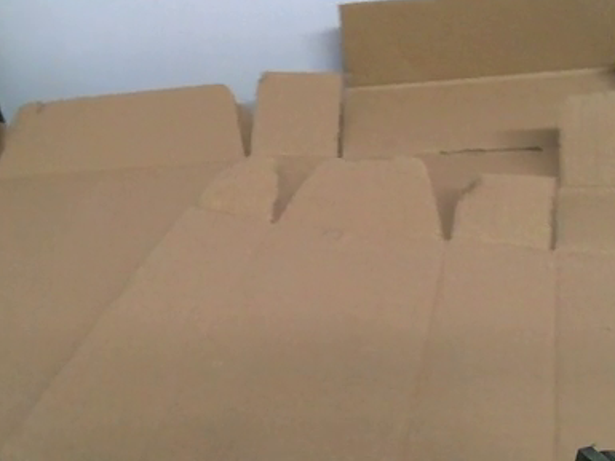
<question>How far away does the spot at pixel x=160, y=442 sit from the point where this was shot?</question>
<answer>Approximately 8.8 inches.</answer>
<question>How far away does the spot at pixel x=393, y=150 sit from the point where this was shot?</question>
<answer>Approximately 15.6 inches.</answer>
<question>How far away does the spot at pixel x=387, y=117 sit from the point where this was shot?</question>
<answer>Approximately 16.4 inches.</answer>
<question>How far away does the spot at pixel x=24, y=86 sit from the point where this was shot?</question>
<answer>Approximately 18.3 inches.</answer>
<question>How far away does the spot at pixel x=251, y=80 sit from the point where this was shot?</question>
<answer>Approximately 17.9 inches.</answer>
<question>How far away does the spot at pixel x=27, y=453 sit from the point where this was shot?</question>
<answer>Approximately 8.7 inches.</answer>
